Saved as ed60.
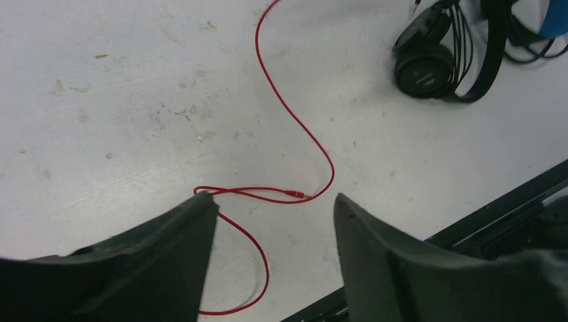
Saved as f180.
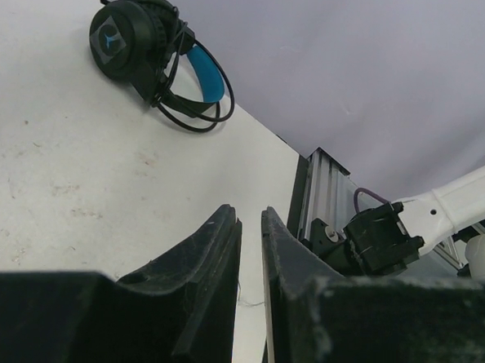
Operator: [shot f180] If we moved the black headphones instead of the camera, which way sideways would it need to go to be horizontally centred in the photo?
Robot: right
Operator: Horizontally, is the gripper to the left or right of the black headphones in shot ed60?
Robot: left
